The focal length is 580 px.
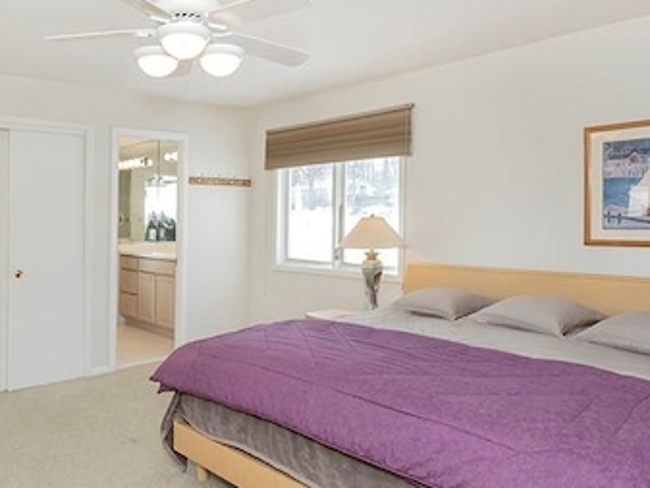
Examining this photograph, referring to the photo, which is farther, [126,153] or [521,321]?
[126,153]

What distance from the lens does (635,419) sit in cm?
204

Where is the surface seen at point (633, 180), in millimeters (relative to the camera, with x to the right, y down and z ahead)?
(1679, -365, 3582)

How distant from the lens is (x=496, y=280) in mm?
4056

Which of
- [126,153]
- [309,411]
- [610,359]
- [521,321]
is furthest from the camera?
[126,153]

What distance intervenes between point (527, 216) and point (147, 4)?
284cm

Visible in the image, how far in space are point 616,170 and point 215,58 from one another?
2.46 metres

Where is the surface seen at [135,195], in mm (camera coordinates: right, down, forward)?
(-2486, -631, 7268)

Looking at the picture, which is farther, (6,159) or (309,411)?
(6,159)

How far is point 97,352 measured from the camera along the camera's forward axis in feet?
15.2

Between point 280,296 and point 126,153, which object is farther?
point 126,153

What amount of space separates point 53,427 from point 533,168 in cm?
344

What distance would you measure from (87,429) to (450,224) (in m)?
2.81

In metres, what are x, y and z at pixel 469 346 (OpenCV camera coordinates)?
(0.67, 0.49, 3.00)

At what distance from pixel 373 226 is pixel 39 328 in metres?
2.69

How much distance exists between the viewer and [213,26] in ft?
7.44

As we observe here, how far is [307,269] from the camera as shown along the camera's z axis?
5259mm

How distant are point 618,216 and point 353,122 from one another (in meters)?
2.00

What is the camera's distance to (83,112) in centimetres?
440

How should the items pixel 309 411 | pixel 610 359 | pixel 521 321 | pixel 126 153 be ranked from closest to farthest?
pixel 309 411 → pixel 610 359 → pixel 521 321 → pixel 126 153

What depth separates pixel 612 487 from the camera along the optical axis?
5.49 ft

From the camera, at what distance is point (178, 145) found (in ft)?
17.0

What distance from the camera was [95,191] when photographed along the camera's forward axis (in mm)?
4504
